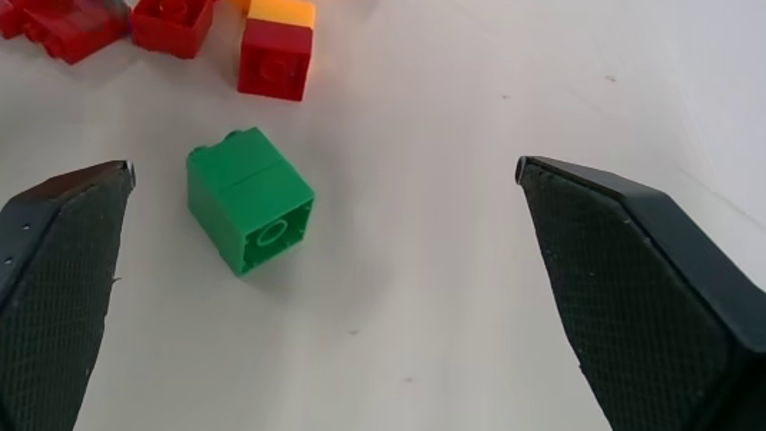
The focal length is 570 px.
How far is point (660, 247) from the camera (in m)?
0.07
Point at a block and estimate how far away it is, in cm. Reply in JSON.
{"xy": [251, 202], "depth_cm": 18.5}
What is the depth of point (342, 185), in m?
0.23
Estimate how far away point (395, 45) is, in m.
0.30
